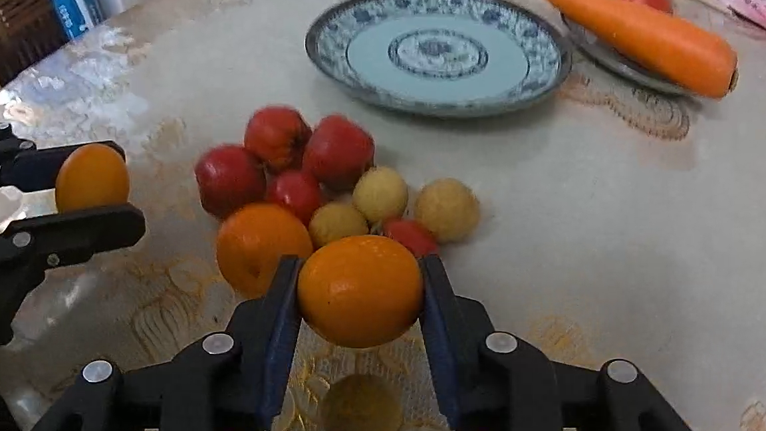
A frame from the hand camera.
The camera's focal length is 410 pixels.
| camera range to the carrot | 20.4 centimeters |
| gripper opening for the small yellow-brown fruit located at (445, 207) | 2.5 centimeters |
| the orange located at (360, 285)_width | 3.3 centimeters |
